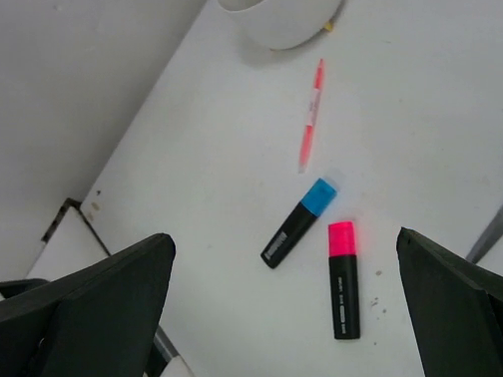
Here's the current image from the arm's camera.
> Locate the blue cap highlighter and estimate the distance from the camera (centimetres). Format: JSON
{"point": [299, 222], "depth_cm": 39.8}
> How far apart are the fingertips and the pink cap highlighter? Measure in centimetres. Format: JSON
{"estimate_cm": 21.5}
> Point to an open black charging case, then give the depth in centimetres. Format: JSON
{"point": null, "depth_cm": null}
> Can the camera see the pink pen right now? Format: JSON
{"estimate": true}
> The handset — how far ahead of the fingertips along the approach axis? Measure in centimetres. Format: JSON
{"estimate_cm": null}
